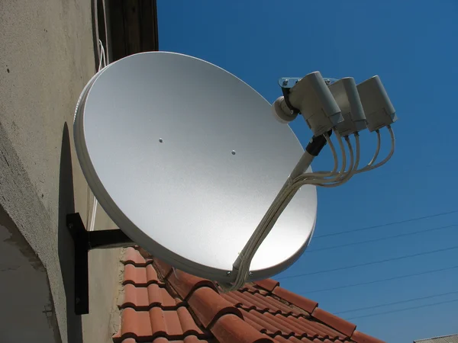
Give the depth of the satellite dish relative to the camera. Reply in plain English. The distance between the camera and the satellite dish comes out to 2.68 m.
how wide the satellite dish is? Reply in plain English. The physical width of the satellite dish comes out to 0.69 m.
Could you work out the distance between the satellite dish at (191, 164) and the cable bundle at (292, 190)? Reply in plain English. The estimated distance from the cable bundle at (292, 190) to the satellite dish at (191, 164) is 0.53 m.
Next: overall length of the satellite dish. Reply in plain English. At its longest, the satellite dish measures roughly 0.97 m.
